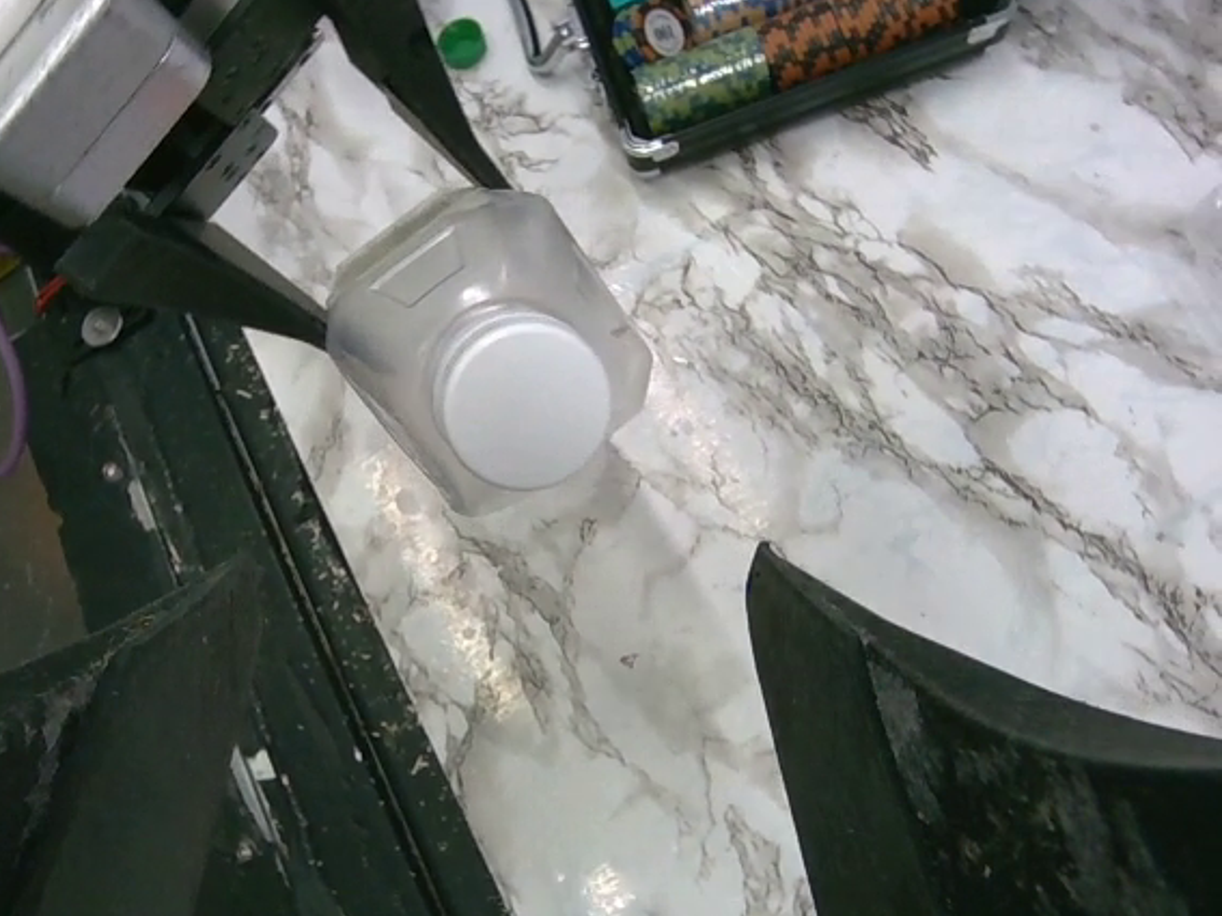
Input: I need the width of the white cap at (524,404). Use millimetres.
Output: 38 mm
Input: Tell me the distance from the viewpoint to the white cap at (524,404). Use millimetres.
Output: 187 mm
Input: In terms of depth, which comes first from the camera: the green cap at (462,48) or the bottle at (477,330)?
Output: the bottle
